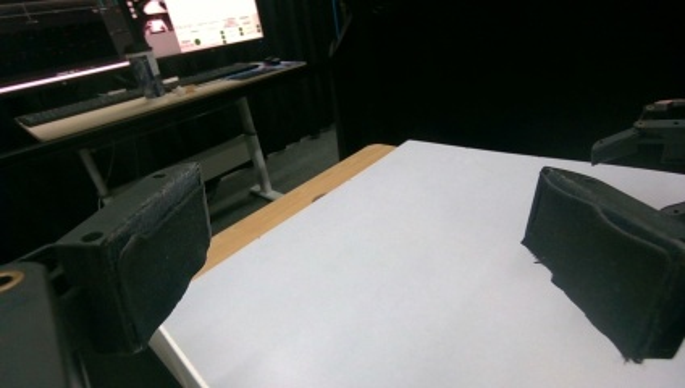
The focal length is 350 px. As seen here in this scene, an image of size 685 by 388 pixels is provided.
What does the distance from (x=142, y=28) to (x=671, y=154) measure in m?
1.720

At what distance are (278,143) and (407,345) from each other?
2366 mm

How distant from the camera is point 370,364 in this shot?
30.2 cm

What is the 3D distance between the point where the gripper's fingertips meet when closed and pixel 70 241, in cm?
7.7

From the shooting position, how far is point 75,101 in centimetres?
143.8

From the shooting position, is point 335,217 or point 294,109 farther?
point 294,109

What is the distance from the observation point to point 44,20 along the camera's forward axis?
1228mm

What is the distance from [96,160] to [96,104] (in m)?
0.450

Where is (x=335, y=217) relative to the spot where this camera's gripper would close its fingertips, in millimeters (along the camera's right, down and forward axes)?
(-20, 32, 406)

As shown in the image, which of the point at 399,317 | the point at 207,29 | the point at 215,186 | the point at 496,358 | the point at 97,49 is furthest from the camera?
the point at 215,186

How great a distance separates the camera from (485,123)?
1.310 meters

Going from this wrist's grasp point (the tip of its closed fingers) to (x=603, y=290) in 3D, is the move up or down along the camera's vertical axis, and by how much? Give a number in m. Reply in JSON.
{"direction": "down", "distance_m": 0.018}

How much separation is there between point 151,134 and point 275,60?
32.37 inches

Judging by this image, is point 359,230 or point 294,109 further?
point 294,109

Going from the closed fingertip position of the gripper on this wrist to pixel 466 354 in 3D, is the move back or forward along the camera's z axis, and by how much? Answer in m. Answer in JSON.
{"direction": "forward", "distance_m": 0.185}

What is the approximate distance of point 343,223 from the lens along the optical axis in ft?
1.642

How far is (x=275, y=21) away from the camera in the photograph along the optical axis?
7.366 ft

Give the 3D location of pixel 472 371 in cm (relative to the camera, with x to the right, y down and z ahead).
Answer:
(10.6, 14.4, 28.4)

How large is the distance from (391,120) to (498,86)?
59.0cm

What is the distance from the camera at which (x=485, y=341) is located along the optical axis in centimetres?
30.5

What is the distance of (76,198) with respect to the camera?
1.759 meters

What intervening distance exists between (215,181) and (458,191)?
6.425 ft

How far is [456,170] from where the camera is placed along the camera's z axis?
58.8cm

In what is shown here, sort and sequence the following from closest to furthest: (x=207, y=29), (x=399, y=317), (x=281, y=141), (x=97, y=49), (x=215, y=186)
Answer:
(x=399, y=317)
(x=97, y=49)
(x=207, y=29)
(x=215, y=186)
(x=281, y=141)

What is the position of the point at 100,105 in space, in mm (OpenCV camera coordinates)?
(-868, -319, 1251)

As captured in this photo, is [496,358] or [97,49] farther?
[97,49]

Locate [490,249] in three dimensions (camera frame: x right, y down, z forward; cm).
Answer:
(17.2, 6.4, 40.6)
